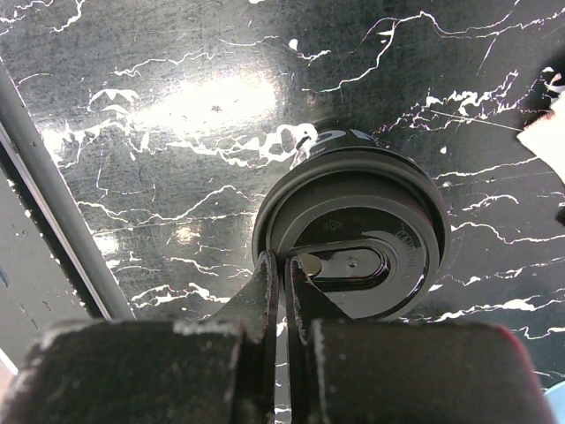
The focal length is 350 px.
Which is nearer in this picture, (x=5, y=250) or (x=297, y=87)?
(x=297, y=87)

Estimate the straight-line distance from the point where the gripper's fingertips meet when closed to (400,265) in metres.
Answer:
0.053

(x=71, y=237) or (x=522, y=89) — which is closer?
(x=522, y=89)

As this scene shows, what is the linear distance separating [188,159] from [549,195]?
0.271 meters

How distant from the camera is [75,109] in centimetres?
24.4

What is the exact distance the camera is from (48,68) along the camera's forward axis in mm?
232

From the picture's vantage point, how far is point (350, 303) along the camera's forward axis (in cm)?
16.6

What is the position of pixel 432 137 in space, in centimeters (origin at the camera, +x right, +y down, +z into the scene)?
(10.2, -5.5, 24.0)

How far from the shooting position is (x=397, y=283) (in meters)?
0.159

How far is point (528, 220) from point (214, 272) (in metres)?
0.260

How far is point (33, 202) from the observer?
28.6 centimetres

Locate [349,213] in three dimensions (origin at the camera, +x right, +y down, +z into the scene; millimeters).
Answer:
(26, -1, 140)

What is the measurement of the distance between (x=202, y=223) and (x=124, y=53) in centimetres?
13.3

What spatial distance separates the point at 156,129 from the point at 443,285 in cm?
26.7

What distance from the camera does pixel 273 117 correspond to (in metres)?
0.239

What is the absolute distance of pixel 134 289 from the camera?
0.322m

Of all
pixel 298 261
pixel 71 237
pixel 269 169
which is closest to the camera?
pixel 298 261

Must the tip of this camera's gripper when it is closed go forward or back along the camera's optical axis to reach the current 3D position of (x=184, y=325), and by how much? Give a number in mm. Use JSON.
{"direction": "back", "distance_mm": 115}

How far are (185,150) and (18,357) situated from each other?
1.036 feet

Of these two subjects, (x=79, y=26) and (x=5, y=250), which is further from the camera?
(x=5, y=250)

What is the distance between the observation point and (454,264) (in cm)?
28.9

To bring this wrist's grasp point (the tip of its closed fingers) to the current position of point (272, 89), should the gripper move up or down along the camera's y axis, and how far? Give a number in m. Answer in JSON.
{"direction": "up", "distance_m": 0.104}

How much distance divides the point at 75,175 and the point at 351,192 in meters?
0.234

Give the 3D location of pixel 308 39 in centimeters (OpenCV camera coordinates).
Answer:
(1.4, -11.0, 21.5)

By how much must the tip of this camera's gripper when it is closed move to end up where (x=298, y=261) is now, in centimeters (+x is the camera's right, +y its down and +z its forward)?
(0.7, -0.2, -1.5)

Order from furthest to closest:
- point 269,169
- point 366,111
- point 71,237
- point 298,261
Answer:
1. point 71,237
2. point 269,169
3. point 366,111
4. point 298,261

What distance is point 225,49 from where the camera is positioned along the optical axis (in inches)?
8.68
